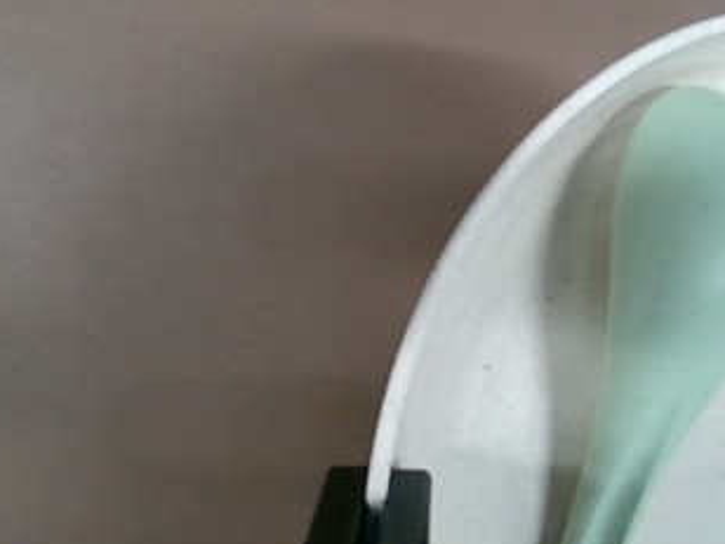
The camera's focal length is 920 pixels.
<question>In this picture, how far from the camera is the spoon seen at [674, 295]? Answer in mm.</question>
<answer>About 185mm.</answer>
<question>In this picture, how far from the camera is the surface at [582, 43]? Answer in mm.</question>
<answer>About 301mm.</answer>
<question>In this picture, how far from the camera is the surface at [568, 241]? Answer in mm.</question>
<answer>About 186mm.</answer>
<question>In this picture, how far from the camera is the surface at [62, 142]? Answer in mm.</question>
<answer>About 290mm.</answer>
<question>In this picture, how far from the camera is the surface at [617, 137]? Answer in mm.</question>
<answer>About 182mm.</answer>
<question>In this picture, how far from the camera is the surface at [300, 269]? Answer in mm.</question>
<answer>About 298mm.</answer>
